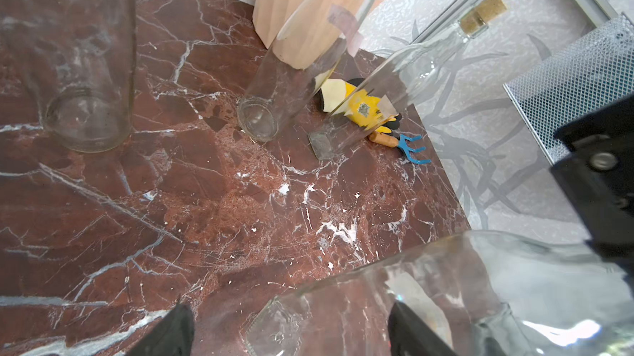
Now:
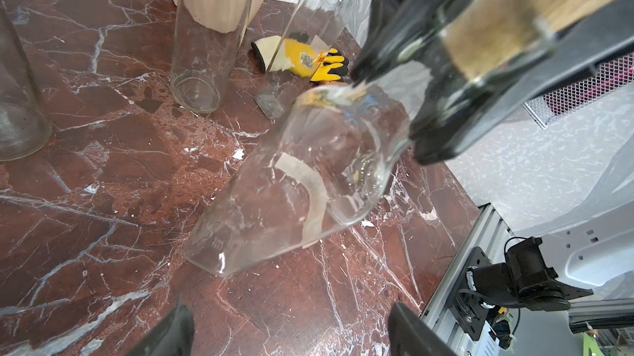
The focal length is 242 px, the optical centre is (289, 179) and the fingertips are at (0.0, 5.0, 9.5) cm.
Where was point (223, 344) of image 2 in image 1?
out of view
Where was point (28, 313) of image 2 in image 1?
[71, 308]
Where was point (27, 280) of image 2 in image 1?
[77, 274]
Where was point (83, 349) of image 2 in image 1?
out of view
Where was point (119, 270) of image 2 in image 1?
[157, 284]
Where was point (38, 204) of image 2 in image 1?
[102, 200]
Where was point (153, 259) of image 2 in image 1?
[189, 280]
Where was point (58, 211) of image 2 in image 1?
[117, 211]
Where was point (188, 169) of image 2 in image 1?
[237, 195]
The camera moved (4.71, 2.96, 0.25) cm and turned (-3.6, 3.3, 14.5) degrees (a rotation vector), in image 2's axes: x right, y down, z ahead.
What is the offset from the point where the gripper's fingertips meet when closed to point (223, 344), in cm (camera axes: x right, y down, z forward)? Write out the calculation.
Match in image 1: out of view, so can't triangulate
Depth by eye ≈ 24.3 cm
Right of the camera ≈ -6.7 cm
Down from the camera ≈ 15.5 cm
Offset = (right, down, depth) - fingertips = (-6.7, 15.5, 24.3) - (0.0, 5.0, 9.5) = (-6.7, 10.5, 14.8) cm
Between the fingers? no
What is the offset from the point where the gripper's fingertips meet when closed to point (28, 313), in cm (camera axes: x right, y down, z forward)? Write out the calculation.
Match in image 1: (71, 308)
Lens distortion: small
With the camera's turn undone = (71, 308) rotated by (3.6, -3.3, -14.5) degrees = (93, 347)
Parallax in x = 93 - 28 = 65 px
Pixels from centre = 93 - 289 = -196 px
Depth = (focal length × move right - pixels from centre × move ahead) / parallax = (242 × 4.71 - (-196) × 0.25) / 65 = (1139.82 - (-49)) / 65 = 1188.82 / 65 = 18.3 cm
Right of the camera ≈ -19.9 cm
Down from the camera ≈ 9.5 cm
Offset = (right, down, depth) - fingertips = (-19.9, 9.5, 18.3) - (0.0, 5.0, 9.5) = (-19.9, 4.5, 8.8) cm
Between the fingers? no
